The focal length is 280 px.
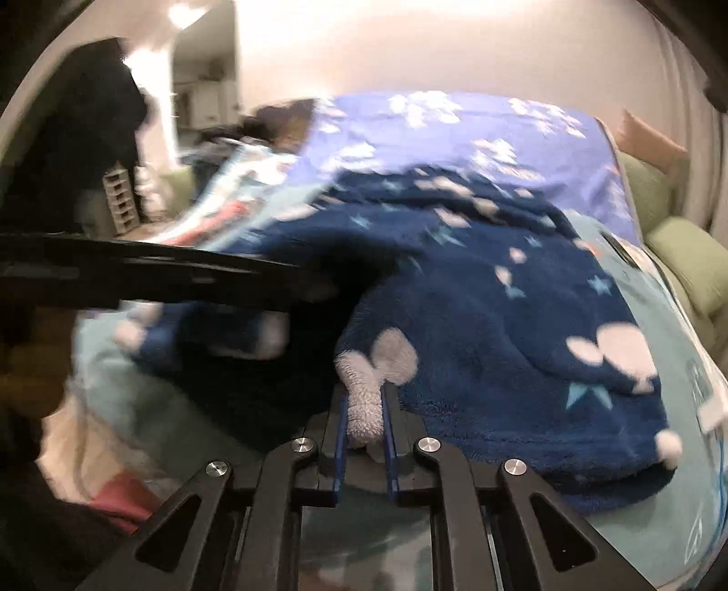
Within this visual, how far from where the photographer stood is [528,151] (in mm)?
824

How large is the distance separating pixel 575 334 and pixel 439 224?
0.178 meters

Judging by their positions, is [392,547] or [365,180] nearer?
[392,547]

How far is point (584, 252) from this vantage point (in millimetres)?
241

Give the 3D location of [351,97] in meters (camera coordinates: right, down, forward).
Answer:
(-0.076, -1.146, 1.116)

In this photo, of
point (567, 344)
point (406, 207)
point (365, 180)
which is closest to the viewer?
point (567, 344)

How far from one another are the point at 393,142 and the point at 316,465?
123.5 cm

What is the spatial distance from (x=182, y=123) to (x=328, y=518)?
417.9 centimetres

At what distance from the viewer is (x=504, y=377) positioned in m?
0.130

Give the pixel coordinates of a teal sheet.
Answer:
[669,346]

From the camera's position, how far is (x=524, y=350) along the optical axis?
0.461ft

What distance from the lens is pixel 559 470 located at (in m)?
0.090

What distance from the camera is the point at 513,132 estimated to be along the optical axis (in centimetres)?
85.9

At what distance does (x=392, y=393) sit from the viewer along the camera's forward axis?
0.342 feet

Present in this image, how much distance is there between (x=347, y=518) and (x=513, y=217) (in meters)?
0.350

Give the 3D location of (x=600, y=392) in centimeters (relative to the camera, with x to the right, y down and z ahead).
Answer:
(13.0, 4.0, 11.2)

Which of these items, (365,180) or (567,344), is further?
(365,180)

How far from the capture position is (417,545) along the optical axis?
0.092 metres
